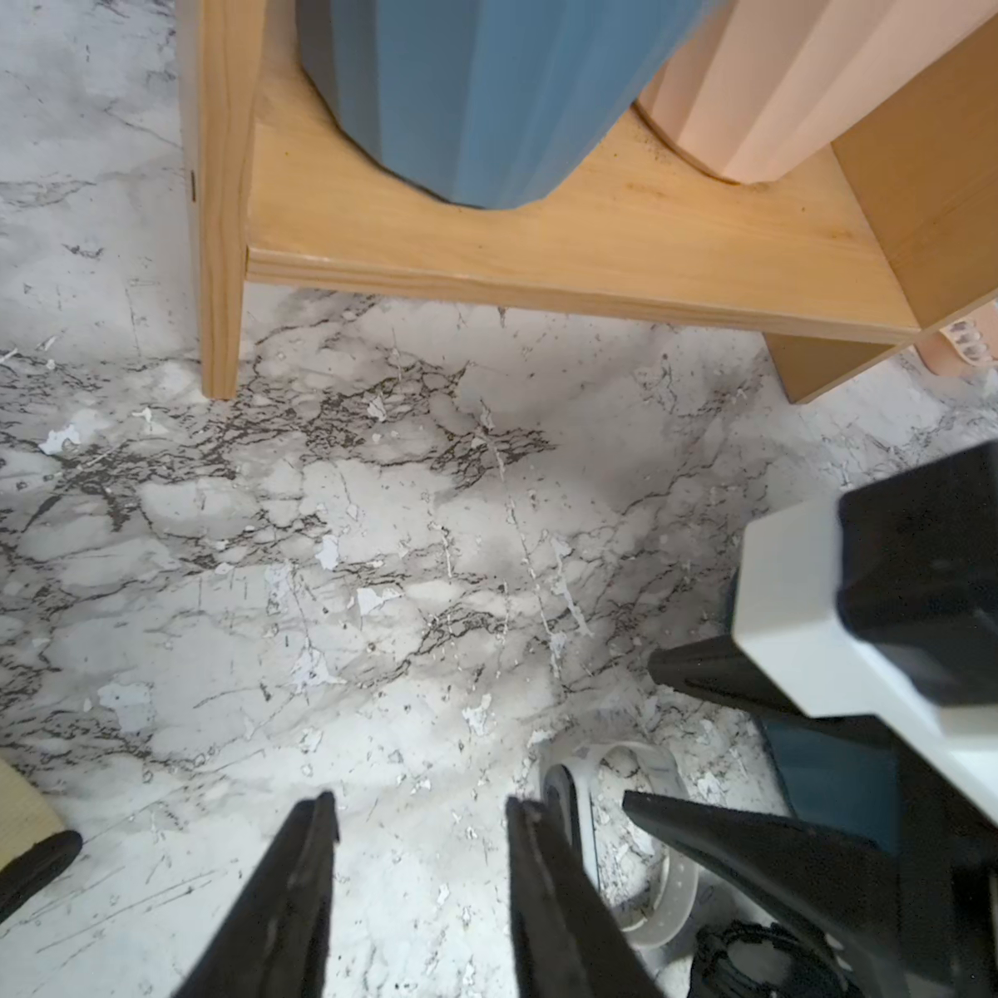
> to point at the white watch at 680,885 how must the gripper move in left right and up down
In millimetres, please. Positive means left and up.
[-106, -140]
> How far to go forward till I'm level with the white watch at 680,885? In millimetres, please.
74
